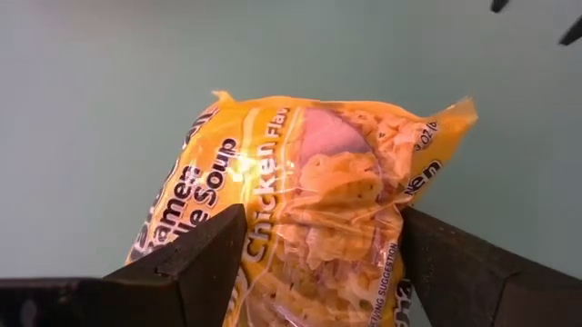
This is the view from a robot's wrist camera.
<question>Could you tell me how far to the left or right the packet near (309, 173) is from the fingers? In m, please. Answer in JSON. Use signs: + is right.</question>
<answer>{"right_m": -0.005}</answer>
<question>Give the depth of the packet near (309, 173) relative to the camera. In m, please. Answer in JSON.</question>
<answer>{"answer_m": 0.090}</answer>
<question>Up or down relative to the camera picture to get the arm pointing at the packet near (309, 173)? Answer in JSON.</question>
<answer>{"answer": "up"}</answer>
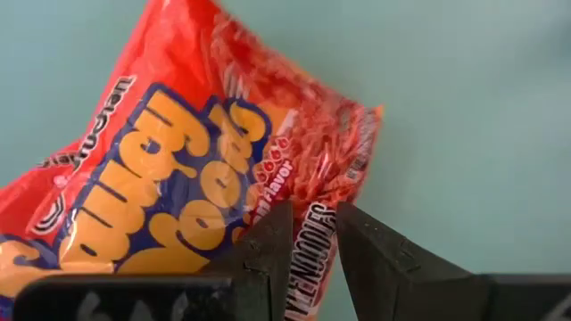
<question>Could you tell me how far to the left or right the packet near (205, 169) is from the fingers? In m, please. Answer in JSON. Count right as positive.</question>
<answer>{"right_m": -0.037}</answer>
<question>Give the depth of the packet near (205, 169) relative to the camera. In m, please. Answer in JSON.</question>
<answer>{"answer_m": 0.095}</answer>
<question>Up or down relative to the camera picture to get the arm pointing at the packet near (205, 169)? Answer in JSON.</question>
<answer>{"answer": "up"}</answer>
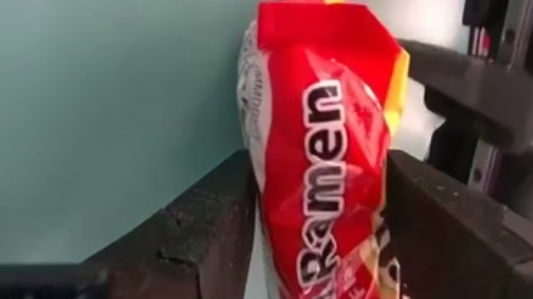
<question>Could you tell me how far to the left or right the packet near (318, 114) is from the fingers? In m, please. Answer in JSON. Positive means right.</question>
<answer>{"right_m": -0.003}</answer>
<question>Give the depth of the packet near (318, 114) relative to the camera. In m, please. Answer in JSON.</question>
<answer>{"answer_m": 0.087}</answer>
<question>Up or down relative to the camera picture to get the arm pointing at the packet near (318, 114)? Answer in JSON.</question>
<answer>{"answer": "up"}</answer>
